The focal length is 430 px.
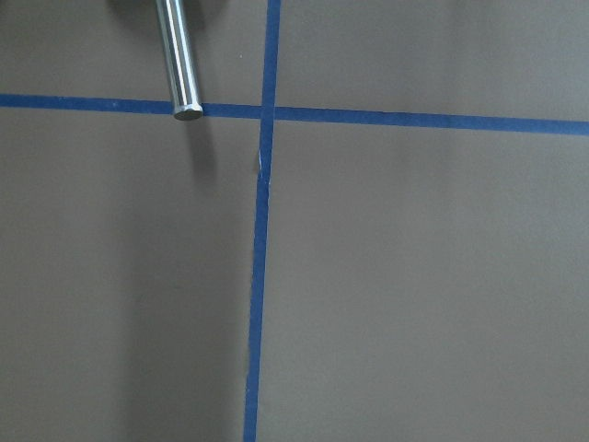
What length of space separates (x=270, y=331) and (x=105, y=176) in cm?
17.5

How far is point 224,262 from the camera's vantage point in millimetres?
330

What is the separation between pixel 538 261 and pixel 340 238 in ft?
0.497

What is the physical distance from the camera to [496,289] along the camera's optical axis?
325 mm

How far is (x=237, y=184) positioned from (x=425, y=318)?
0.581 feet

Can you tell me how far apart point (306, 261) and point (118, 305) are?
15.1 cm

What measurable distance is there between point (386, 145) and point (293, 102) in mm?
79

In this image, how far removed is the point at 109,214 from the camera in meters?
0.330

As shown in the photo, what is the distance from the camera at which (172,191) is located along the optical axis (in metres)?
0.329

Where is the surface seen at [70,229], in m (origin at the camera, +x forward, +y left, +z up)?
(0.332, 0.176, -0.008)

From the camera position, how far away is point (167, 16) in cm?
27.5

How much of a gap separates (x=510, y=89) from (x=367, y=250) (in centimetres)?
16.2

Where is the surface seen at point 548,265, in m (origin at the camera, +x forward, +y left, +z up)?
(0.323, -0.192, -0.035)

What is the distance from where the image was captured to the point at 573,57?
319 mm

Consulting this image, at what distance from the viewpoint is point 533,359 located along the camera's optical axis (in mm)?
326

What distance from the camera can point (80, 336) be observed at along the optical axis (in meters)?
0.334

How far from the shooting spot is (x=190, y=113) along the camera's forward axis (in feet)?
0.885

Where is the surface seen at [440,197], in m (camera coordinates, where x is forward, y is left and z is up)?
(0.324, -0.110, 0.017)
